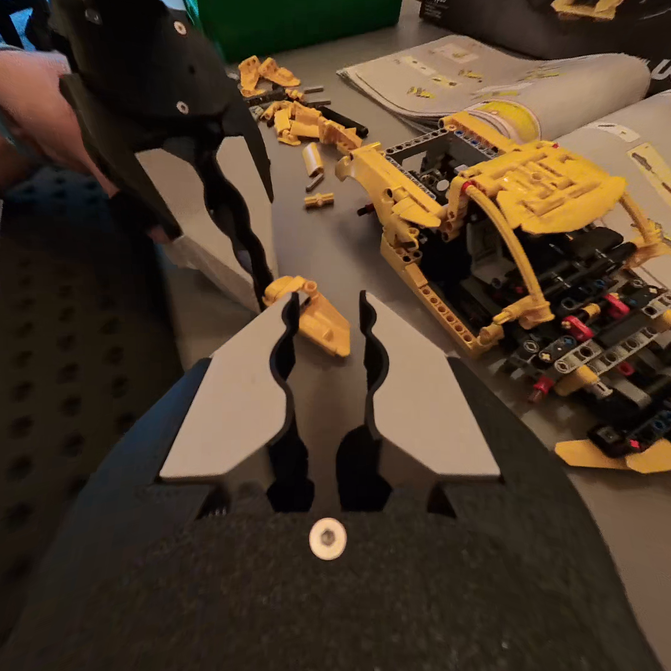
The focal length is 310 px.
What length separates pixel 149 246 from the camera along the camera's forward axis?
23.3 centimetres

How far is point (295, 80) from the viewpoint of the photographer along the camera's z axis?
36.7cm

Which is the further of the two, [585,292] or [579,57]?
[579,57]

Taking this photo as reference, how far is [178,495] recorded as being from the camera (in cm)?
6.0

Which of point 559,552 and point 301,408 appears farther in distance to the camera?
point 301,408

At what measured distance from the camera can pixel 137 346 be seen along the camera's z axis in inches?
6.93

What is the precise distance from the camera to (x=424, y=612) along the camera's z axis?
4.3 centimetres

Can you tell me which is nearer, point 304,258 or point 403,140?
point 304,258

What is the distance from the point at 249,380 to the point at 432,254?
165 millimetres

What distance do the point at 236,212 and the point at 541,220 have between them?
0.165 meters

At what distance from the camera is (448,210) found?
177 mm

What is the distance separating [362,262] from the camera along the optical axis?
0.740 feet

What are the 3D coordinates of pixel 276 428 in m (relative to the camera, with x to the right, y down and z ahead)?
(-0.014, 0.022, 0.073)

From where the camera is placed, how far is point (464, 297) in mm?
198

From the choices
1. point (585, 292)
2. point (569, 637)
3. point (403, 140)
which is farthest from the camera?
point (403, 140)

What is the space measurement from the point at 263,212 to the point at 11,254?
188 mm

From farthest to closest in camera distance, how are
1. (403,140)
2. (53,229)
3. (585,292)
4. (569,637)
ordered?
(403,140), (53,229), (585,292), (569,637)

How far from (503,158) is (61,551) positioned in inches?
9.08

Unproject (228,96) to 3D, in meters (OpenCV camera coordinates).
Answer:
(-0.061, -0.136, 0.170)

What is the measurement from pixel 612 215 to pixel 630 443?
166mm

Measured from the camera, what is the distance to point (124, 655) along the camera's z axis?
0.040 m

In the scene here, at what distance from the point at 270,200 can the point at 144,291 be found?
10.2 cm

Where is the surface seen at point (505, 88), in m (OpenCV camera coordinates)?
(0.166, -0.242, 0.294)
